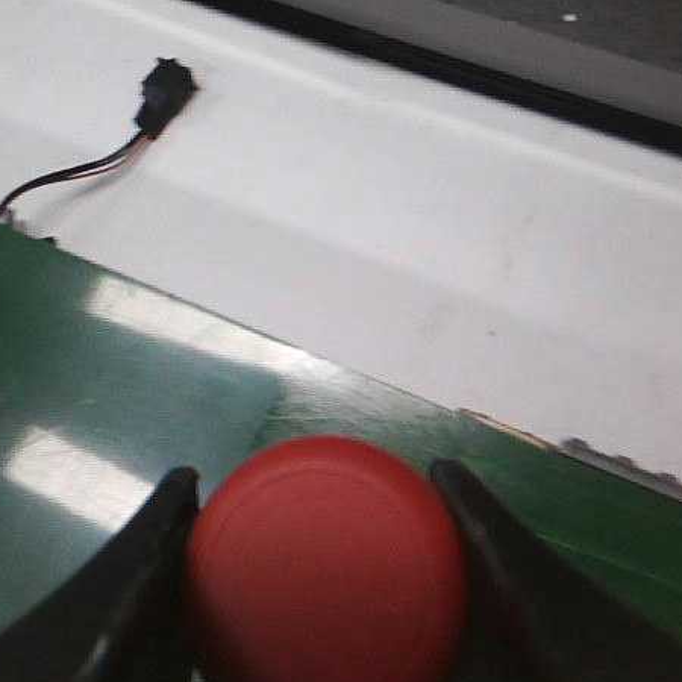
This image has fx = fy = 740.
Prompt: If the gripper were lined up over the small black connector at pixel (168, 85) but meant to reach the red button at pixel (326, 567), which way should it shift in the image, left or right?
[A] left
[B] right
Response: B

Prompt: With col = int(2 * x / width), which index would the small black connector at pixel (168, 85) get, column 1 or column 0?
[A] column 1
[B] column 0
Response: B

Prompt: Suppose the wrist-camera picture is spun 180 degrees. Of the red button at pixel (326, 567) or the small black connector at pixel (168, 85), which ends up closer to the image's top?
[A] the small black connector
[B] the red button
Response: B

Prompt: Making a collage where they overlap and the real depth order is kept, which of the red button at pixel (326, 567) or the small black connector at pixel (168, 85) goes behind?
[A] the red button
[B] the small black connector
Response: B

